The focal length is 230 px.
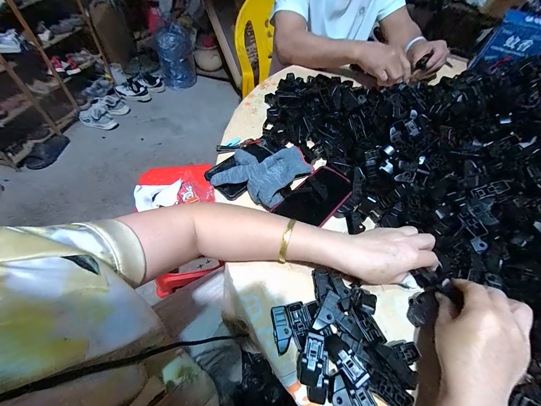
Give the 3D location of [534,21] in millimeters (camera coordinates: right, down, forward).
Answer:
(726, -499, 643)

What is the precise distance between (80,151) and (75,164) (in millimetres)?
125

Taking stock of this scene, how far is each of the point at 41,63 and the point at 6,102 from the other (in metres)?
0.35

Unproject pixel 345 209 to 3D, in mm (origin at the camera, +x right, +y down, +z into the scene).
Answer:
(122, 10, 379)

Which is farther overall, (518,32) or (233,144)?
(518,32)

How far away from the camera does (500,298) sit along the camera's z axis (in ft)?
0.83

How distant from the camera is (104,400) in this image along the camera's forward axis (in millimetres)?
203

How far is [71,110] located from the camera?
1705mm

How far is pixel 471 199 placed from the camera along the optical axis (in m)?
0.34

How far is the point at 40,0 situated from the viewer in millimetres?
1432

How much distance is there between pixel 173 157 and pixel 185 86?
910mm

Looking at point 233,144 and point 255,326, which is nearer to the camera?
point 255,326

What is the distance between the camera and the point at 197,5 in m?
2.13

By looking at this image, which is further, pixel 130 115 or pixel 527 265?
pixel 130 115

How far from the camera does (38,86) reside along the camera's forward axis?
1530 mm

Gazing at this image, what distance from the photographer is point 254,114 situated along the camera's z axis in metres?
0.55

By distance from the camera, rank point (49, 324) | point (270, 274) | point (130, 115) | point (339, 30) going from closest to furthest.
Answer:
point (49, 324), point (270, 274), point (339, 30), point (130, 115)

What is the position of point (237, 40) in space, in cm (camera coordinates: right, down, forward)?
(-18.9, -91.7, 132.1)

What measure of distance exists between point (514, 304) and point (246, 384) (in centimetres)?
78.8

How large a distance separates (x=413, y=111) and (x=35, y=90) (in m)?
2.13

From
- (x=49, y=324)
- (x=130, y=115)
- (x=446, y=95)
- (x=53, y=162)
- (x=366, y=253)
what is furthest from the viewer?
(x=130, y=115)

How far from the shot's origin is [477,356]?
8.60 inches

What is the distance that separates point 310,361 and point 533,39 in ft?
3.34
